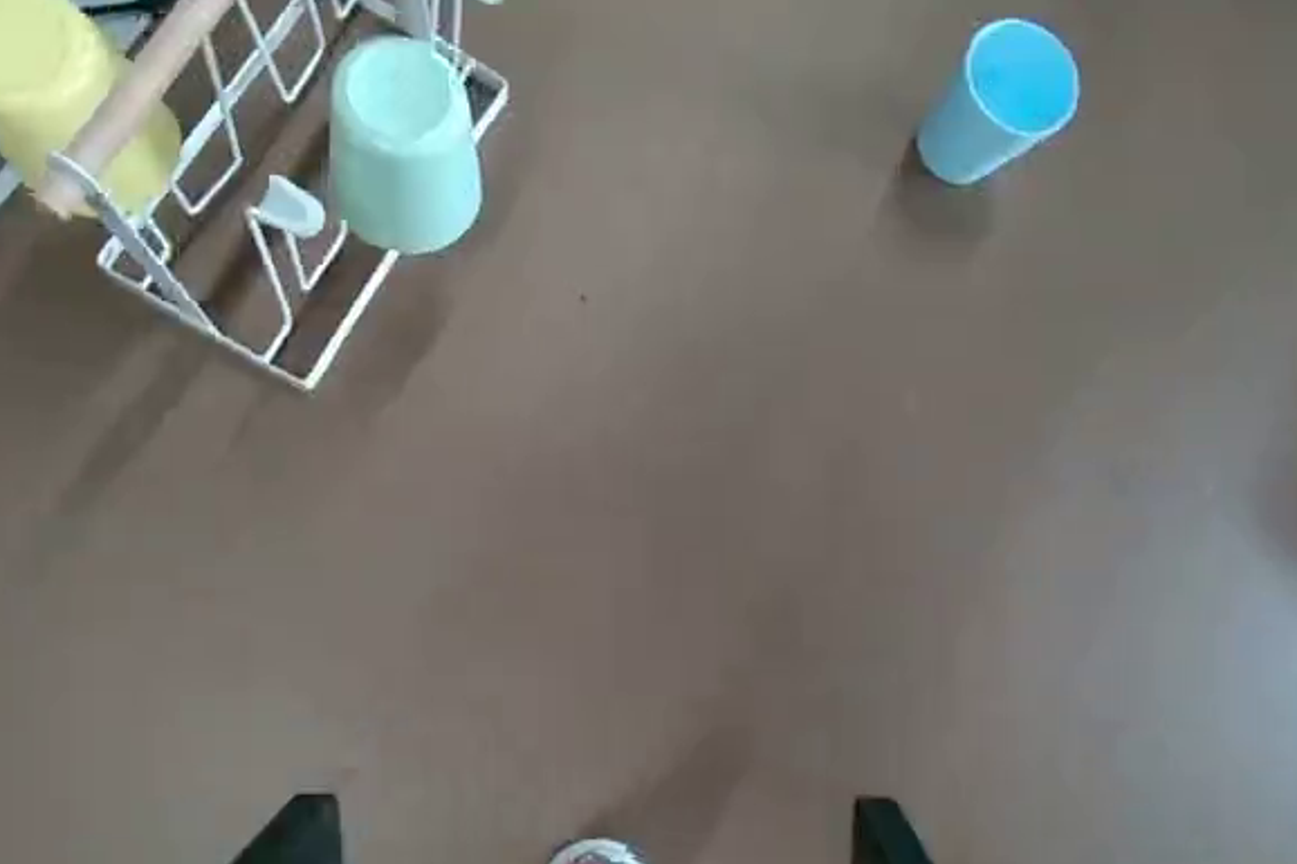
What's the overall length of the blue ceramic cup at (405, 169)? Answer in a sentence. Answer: I'd put the blue ceramic cup at (405, 169) at 98 mm.
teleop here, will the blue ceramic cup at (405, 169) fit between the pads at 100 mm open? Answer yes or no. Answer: Yes
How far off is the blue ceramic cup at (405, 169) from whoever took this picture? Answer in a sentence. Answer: I'd estimate 380 mm.
